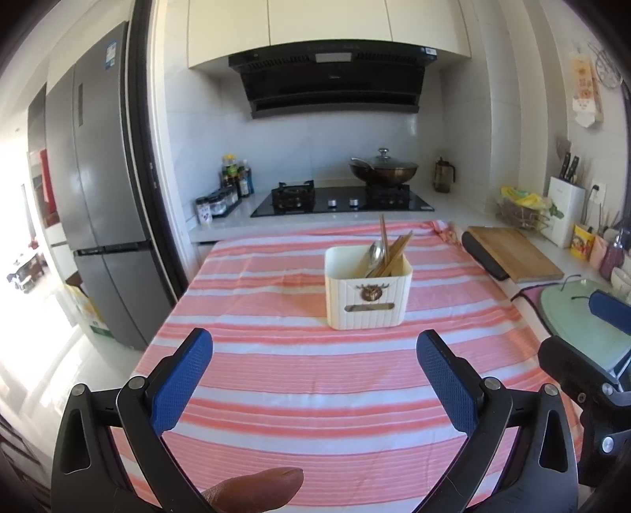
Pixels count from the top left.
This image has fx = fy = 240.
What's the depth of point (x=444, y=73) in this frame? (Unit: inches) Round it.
35
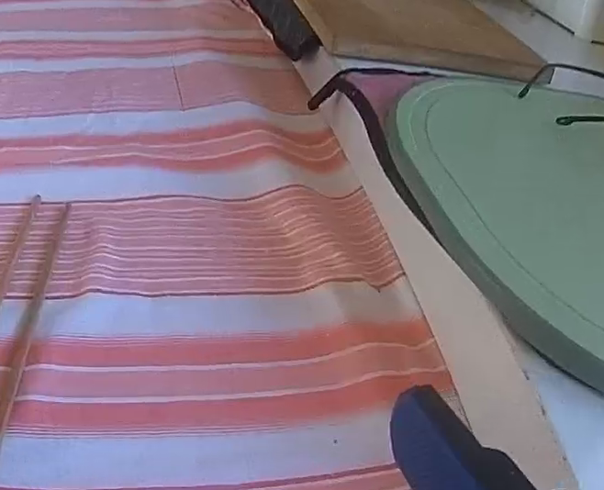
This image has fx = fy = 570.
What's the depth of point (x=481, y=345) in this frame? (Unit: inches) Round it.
9
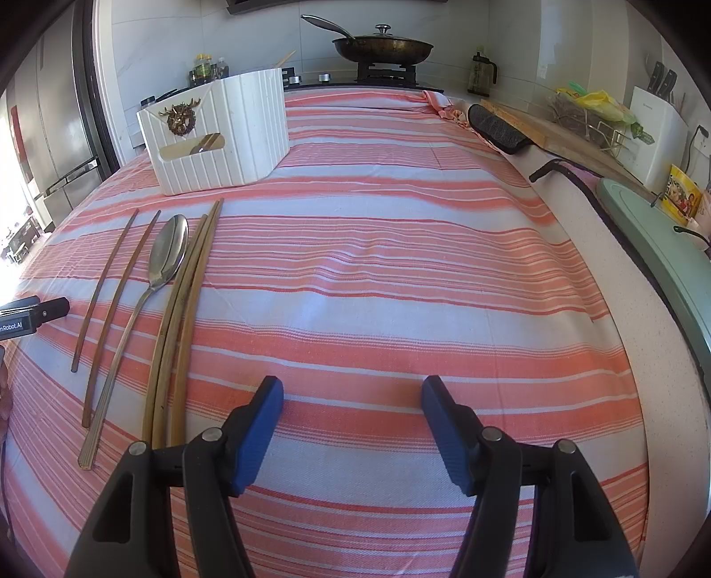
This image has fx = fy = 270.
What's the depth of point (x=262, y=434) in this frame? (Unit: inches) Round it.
3
